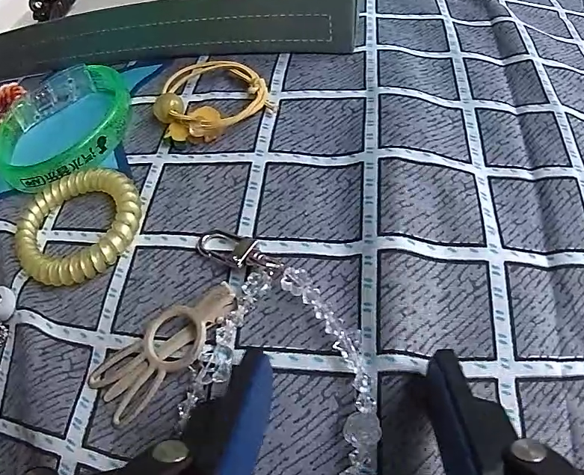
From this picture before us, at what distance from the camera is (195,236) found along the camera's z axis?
6.26 inches

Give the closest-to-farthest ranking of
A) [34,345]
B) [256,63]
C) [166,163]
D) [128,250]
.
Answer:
[34,345], [128,250], [166,163], [256,63]

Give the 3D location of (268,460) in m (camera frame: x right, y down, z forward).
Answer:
(-0.007, 0.060, 0.114)

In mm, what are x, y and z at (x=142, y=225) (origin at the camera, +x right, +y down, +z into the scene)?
(-56, -5, 165)

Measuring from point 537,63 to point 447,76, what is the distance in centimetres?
5.1

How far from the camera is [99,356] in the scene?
5.38 inches

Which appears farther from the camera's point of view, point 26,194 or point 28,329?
point 26,194

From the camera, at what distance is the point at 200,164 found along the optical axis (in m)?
0.178

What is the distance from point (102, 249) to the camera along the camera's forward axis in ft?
0.498

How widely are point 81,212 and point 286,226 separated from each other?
0.086 meters

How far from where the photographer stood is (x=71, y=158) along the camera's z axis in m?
0.177

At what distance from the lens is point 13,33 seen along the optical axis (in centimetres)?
21.6

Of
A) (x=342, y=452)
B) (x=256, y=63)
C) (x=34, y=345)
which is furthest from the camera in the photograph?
(x=256, y=63)

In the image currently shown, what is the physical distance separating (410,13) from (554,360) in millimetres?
204

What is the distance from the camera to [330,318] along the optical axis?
5.15 inches

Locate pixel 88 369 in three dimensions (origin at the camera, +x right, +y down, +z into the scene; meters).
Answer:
(-0.067, 0.041, 0.134)

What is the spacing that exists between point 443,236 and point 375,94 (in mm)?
77

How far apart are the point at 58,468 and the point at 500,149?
19.3cm

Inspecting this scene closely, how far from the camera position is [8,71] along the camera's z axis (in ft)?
0.794

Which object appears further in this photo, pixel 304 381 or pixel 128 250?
pixel 128 250

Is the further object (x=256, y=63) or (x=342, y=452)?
(x=256, y=63)

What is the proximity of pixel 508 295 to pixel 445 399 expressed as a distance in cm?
5.3

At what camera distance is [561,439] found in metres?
0.104
